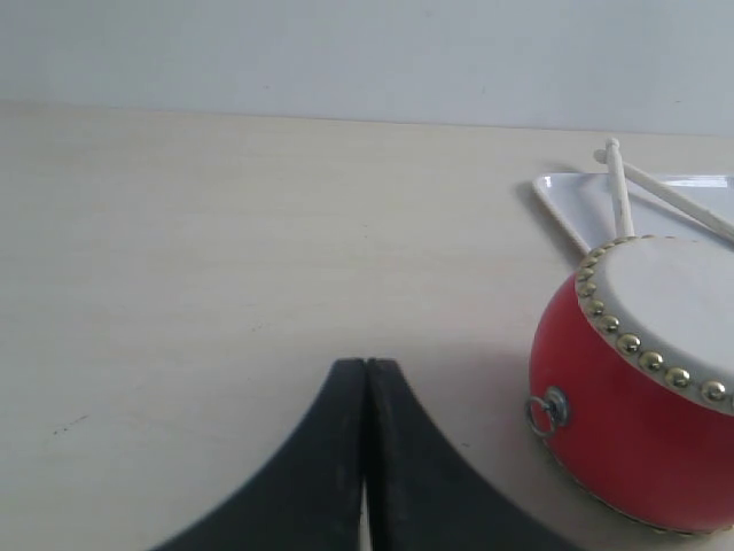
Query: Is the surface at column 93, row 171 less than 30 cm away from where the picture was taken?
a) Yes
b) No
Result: b)
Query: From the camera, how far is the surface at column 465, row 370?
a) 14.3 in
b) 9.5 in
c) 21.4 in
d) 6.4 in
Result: a)
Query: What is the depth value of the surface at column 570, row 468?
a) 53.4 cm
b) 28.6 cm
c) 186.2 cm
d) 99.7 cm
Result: b)
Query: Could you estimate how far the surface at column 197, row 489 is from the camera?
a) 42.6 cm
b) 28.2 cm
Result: b)
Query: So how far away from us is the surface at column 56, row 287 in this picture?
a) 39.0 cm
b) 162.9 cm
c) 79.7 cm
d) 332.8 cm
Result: a)
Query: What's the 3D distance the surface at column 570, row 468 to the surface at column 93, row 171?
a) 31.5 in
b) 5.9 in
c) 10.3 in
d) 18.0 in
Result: d)
